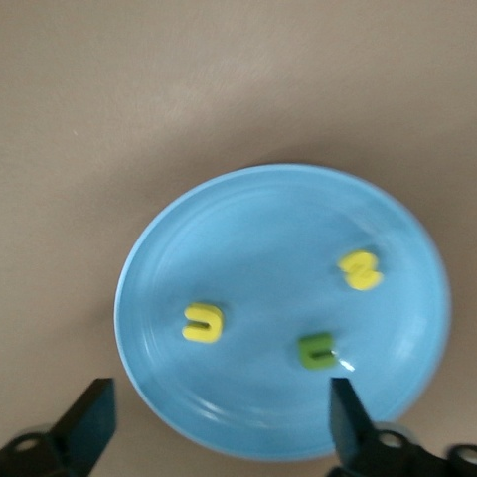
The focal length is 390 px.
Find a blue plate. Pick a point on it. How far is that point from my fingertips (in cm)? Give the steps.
Where the fingertips would meet: pixel (223, 388), depth ≈ 16.4 cm
Blue plate: pixel (254, 219), depth ≈ 23.0 cm
Ahead = object depth − fingertip depth = 23.0 − 16.4 = 6.6 cm
Right of the fingertips ≈ 1.5 cm
Down from the fingertips ≈ -7.6 cm
Straight-line distance = √(ahead² + right² + down²) = √(6.6² + 1.5² + (-7.6)²) = 10.2 cm
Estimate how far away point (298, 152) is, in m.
0.225
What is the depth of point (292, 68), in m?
0.211
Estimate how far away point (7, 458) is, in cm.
10.0
